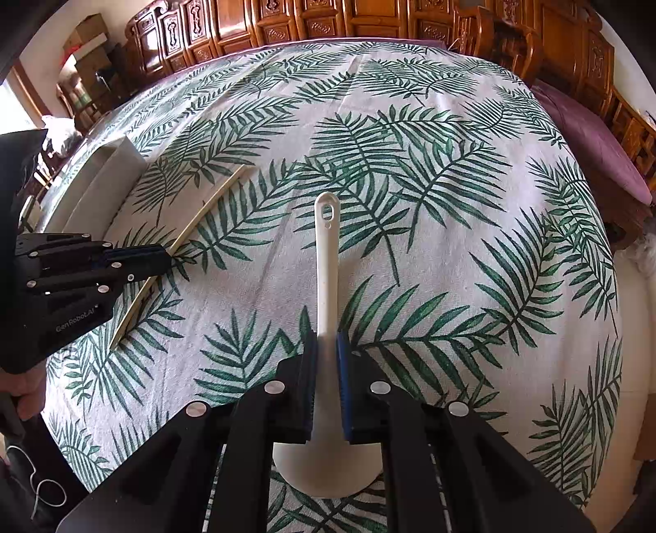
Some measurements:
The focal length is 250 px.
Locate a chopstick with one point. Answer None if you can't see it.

[202, 211]

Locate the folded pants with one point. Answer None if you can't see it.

None

